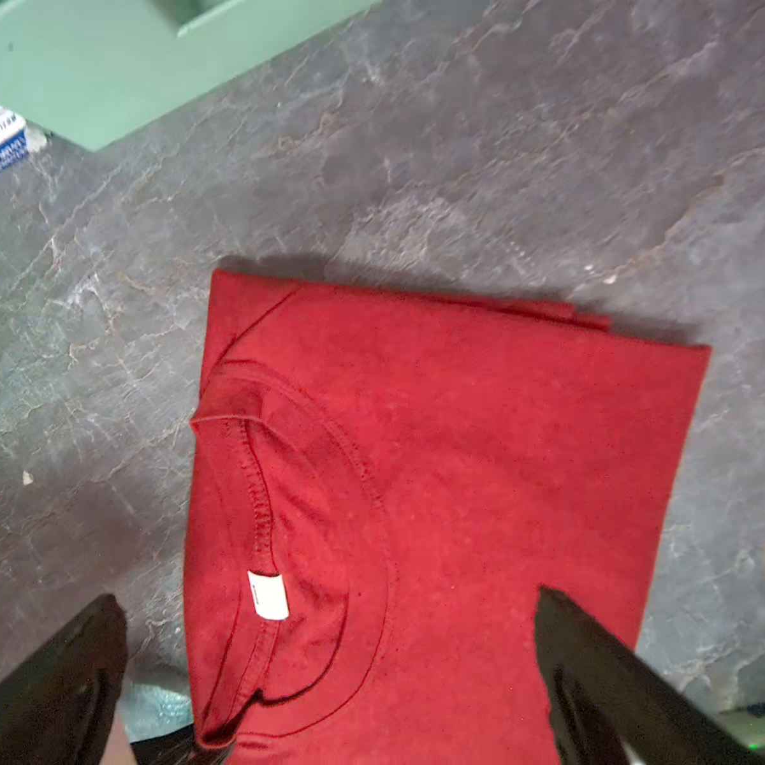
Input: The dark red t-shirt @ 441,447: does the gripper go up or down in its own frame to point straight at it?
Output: down
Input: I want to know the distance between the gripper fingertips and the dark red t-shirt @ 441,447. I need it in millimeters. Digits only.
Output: 134
